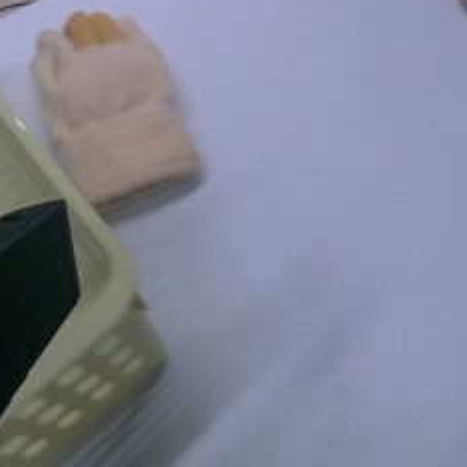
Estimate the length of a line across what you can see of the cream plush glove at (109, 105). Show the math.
Real span ≈ 8.0 cm
Opposite edges: (46, 129), (169, 84)
Apparent span = √((169 − 46)² + (129 − 84)²) = 131 px
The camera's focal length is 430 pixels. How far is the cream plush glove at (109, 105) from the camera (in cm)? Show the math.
Distance = focal length × real span / apparent span = 430 × 8.0 / 131 = 26.3 cm
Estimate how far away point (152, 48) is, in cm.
29.6
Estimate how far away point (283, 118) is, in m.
0.28
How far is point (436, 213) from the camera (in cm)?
23.2
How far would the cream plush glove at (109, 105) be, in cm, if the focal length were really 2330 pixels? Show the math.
Distance = focal length × real span / apparent span = 2330 × 8.0 / 131 = 142.3 cm
